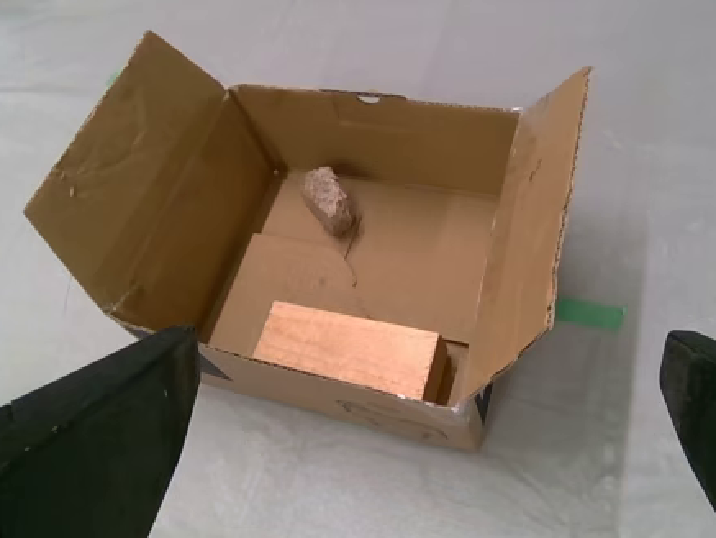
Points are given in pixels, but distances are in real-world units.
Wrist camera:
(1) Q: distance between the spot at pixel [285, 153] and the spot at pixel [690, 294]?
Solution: 12.8 inches.
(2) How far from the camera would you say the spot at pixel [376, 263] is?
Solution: 19.2 inches.
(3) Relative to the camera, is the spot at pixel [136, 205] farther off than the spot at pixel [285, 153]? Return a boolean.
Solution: False
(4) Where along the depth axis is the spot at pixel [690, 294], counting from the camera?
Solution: 16.7 inches.
